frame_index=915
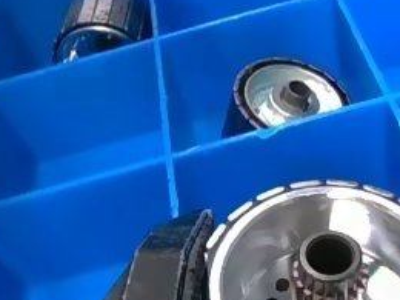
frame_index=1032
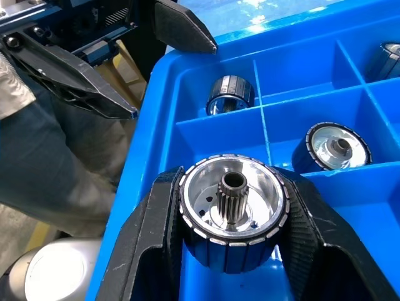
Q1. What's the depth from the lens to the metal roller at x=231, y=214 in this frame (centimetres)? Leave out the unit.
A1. 7.3

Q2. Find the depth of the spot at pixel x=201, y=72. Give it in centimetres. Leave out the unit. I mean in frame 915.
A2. 18.1

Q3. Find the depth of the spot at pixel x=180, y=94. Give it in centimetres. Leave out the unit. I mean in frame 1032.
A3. 16.9

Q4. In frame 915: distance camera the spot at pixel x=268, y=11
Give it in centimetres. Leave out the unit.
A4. 17.4

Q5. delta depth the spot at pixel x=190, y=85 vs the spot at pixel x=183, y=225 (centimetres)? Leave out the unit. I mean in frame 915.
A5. 9.0

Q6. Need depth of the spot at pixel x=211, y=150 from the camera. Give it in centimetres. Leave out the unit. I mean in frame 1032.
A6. 16.7

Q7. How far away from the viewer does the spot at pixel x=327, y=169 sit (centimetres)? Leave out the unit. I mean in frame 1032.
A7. 11.9

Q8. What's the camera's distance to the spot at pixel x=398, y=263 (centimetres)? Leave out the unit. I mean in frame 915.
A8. 8.4

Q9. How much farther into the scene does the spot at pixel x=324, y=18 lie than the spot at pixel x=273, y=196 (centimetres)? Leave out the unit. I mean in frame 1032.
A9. 7.1

